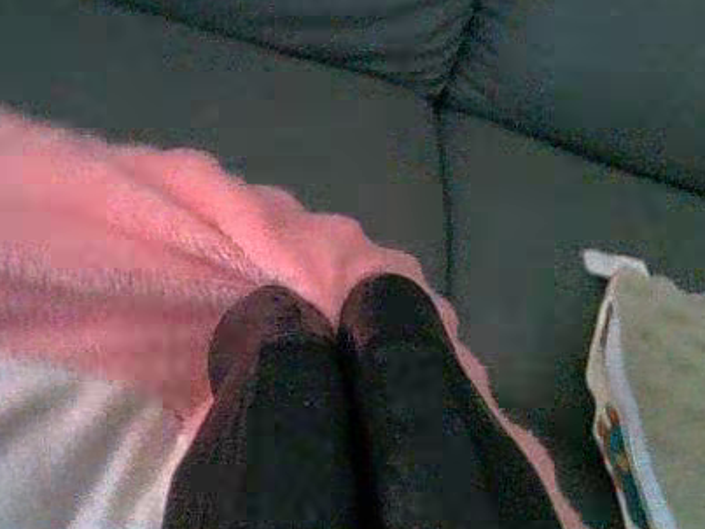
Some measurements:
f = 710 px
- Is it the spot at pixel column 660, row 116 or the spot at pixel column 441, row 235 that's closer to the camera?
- The spot at pixel column 441, row 235
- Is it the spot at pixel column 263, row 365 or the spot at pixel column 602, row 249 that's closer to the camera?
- The spot at pixel column 263, row 365
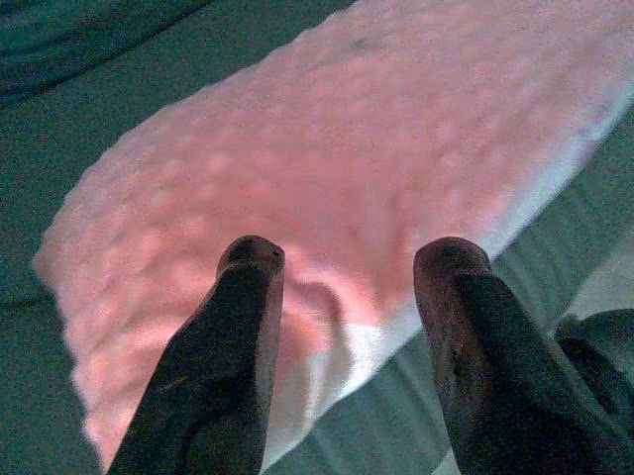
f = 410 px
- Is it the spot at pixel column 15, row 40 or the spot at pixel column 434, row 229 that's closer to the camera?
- The spot at pixel column 434, row 229
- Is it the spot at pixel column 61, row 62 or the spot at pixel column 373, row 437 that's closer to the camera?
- The spot at pixel column 373, row 437
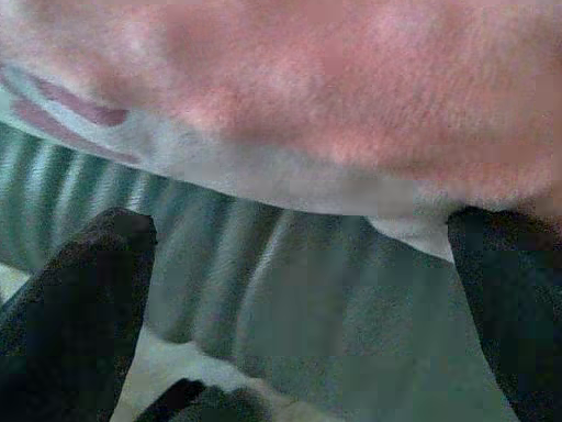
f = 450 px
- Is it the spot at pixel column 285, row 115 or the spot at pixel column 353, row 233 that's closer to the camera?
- The spot at pixel column 285, row 115
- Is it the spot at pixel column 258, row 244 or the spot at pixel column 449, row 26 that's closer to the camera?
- The spot at pixel column 449, row 26
